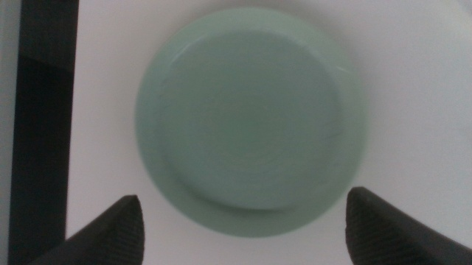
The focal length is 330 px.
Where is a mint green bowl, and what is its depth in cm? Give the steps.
Pixel: (249, 117)
Opposite edges: (136, 122), (366, 122)
Size in the image = 366 - 136 = 230 px
Actual size ~ 19.3 cm
Depth = focal length * actual size / size in the image = 330 * 19.3 / 230 = 27.7 cm
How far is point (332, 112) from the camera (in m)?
0.282
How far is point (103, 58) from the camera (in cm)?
28.5
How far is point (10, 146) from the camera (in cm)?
30.0
